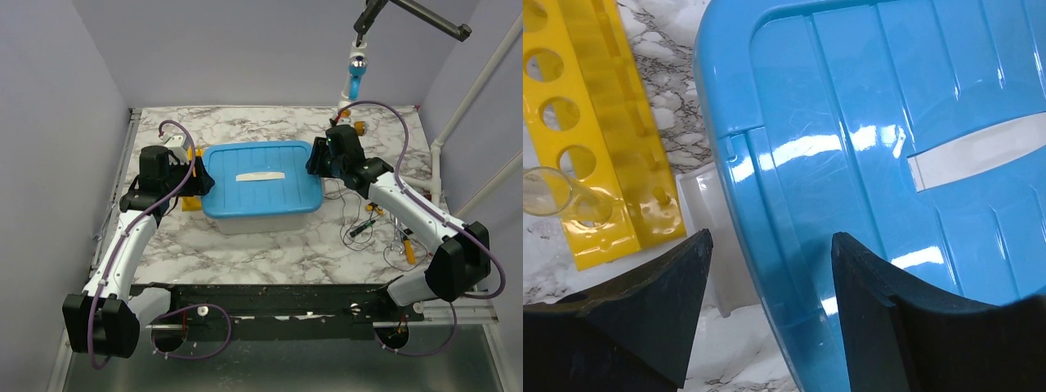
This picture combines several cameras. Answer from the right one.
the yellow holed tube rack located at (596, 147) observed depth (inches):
8.1
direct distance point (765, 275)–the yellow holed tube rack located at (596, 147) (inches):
5.8
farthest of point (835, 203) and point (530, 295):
point (530, 295)
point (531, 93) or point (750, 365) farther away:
point (750, 365)
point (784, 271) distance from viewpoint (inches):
5.7
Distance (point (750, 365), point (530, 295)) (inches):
8.0
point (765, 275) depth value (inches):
5.5
